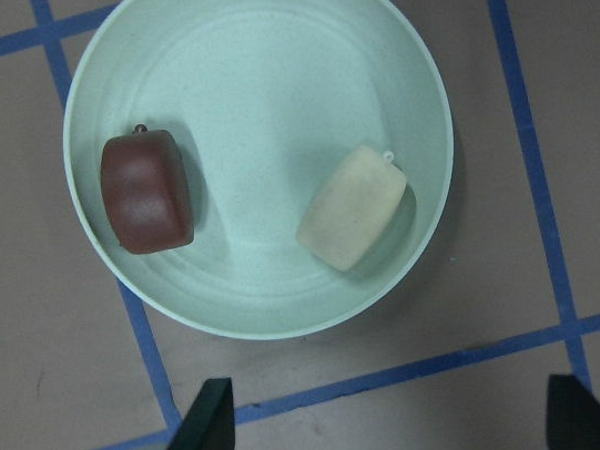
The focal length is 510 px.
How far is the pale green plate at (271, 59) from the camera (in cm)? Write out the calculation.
Physical span ≈ 19.7 cm
Edges: (64, 144), (451, 144)
Span in the image = 451 - 64 = 387 px
Distance = focal length · physical span / span in the image = 510 · 19.7 / 387 = 26.0 cm
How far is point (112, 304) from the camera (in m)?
0.296
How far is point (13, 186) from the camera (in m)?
0.288
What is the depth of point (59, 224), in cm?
29.1
